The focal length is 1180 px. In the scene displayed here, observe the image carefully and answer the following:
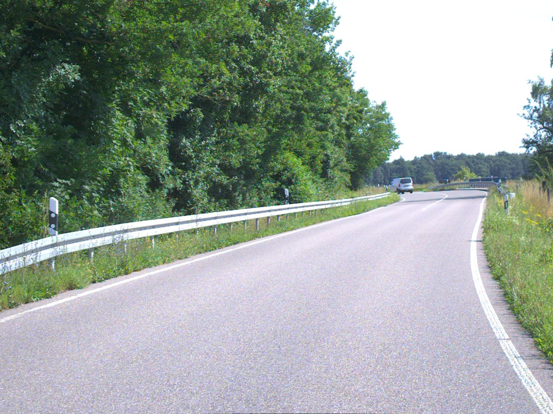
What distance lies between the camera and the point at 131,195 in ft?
105

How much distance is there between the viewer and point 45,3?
20850 millimetres

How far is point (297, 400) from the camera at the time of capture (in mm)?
8260

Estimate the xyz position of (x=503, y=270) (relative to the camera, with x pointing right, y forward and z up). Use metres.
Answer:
(3.72, 19.37, -1.04)

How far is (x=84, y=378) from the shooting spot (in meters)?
9.03

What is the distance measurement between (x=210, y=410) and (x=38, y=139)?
14695mm

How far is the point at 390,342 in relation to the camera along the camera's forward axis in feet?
36.7

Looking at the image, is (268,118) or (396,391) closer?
(396,391)

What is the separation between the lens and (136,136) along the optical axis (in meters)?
28.3

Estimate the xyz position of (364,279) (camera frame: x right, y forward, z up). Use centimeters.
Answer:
(133, 1794, -110)

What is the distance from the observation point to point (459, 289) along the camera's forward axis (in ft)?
54.2

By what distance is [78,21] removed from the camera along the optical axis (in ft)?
78.1

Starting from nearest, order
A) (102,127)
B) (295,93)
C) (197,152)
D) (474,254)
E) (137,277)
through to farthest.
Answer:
(137,277) → (474,254) → (102,127) → (197,152) → (295,93)

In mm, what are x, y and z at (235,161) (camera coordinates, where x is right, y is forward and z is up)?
(-1426, 41526, 1591)

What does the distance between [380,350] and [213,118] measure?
26.5 m

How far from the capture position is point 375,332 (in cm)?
1186

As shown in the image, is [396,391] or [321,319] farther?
[321,319]

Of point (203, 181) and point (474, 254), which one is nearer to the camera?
point (474, 254)

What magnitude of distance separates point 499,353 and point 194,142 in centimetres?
2394

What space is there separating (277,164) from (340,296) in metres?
34.9

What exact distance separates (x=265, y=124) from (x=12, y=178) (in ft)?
75.8

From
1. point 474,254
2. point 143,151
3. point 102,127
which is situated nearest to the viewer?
point 474,254

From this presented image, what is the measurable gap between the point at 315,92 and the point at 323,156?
52.3ft
